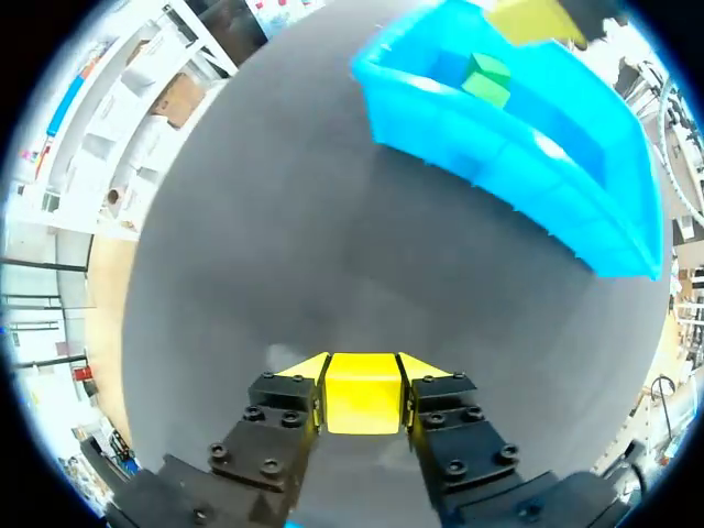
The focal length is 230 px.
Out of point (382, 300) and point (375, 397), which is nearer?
point (375, 397)

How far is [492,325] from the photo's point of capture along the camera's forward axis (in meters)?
0.136

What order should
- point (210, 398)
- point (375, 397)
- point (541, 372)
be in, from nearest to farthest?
1. point (375, 397)
2. point (541, 372)
3. point (210, 398)

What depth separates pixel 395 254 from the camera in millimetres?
145

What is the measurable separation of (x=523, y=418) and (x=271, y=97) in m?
0.365

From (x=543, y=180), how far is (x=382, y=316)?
12.5 centimetres

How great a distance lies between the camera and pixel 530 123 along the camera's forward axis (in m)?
0.132

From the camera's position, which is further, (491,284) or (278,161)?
(278,161)

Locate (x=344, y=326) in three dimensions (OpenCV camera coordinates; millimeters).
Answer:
(-12, 37, 146)

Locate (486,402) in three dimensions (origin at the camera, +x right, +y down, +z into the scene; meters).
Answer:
(0.091, 0.098, 0.132)

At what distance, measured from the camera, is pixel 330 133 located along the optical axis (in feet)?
0.509

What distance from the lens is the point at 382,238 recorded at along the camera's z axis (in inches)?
5.77

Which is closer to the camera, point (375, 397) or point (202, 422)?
point (375, 397)

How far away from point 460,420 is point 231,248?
0.179 m

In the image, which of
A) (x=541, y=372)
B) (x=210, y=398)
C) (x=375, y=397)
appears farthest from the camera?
(x=210, y=398)

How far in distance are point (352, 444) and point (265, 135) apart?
26.0 cm

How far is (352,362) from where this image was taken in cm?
10.2

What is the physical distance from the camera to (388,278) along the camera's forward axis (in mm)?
145

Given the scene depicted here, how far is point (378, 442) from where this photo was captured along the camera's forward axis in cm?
13.9

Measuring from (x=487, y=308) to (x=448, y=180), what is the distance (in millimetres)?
91

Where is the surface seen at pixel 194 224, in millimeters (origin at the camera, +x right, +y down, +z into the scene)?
(-151, -39, 164)

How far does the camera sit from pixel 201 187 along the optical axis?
16.6cm

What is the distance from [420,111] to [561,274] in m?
0.155
